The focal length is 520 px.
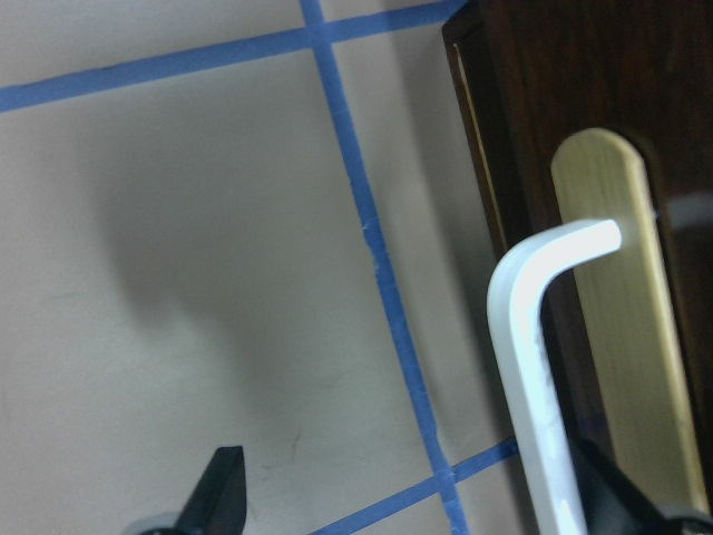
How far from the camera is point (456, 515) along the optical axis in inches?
12.03

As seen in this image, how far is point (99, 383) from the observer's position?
24.2 centimetres

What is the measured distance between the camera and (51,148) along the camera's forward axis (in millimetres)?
225

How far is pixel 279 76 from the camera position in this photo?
0.811 ft

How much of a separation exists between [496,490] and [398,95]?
234 mm

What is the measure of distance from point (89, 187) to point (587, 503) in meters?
0.23

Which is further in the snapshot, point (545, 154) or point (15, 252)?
point (15, 252)

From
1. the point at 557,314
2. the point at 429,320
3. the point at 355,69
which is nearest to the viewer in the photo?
the point at 557,314

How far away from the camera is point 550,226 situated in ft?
0.62

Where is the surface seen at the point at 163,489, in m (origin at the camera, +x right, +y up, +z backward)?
(-0.100, -0.110, -0.257)

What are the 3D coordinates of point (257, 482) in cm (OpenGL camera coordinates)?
(-5.6, -11.2, -27.0)

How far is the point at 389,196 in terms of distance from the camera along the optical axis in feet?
0.89

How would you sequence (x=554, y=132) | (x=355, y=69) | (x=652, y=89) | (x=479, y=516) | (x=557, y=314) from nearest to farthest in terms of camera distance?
(x=652, y=89) → (x=554, y=132) → (x=557, y=314) → (x=355, y=69) → (x=479, y=516)

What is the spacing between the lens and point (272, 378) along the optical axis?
26.5cm

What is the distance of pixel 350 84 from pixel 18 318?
0.612 ft

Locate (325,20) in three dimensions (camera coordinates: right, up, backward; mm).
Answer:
(-19, 118, -250)

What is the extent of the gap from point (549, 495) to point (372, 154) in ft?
0.58

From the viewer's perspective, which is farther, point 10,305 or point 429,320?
point 429,320

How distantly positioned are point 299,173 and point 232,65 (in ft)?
0.19

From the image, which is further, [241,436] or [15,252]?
[241,436]

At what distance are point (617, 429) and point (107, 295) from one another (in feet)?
0.72

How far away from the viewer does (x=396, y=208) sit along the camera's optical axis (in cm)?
27.2

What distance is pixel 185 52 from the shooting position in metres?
0.23
